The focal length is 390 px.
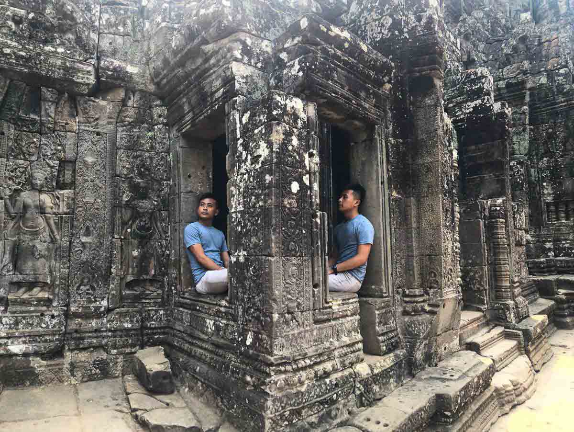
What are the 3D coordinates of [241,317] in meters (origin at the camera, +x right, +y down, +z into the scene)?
(-0.37, 0.82, 3.15)

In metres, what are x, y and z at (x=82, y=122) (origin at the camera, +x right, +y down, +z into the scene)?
(-2.29, -1.05, 4.40)

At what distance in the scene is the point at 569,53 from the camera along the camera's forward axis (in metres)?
11.1

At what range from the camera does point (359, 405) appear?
3.36 metres

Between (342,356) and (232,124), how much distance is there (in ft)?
7.32

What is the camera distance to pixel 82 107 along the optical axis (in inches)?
173

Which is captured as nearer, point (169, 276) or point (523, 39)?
point (169, 276)

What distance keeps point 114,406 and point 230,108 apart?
9.40ft

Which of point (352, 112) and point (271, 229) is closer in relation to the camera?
point (271, 229)

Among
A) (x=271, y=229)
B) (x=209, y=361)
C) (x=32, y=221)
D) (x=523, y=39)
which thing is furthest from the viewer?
(x=523, y=39)

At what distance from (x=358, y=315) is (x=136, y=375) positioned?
2.38 meters

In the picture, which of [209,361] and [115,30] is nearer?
[209,361]

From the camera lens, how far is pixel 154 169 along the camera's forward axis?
4641 mm

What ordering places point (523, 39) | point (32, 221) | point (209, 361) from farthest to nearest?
point (523, 39) → point (32, 221) → point (209, 361)

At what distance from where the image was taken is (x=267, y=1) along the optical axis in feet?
13.1

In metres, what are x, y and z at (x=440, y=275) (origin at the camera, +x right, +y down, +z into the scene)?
(1.69, 0.65, 4.32)

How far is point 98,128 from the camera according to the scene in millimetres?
4465

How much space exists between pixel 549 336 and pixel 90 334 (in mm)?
8318

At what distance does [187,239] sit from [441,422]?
9.86ft

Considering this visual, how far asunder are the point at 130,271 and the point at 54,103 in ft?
6.52

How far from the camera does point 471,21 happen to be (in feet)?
40.9

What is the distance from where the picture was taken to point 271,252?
288 centimetres

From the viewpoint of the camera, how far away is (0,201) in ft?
12.9
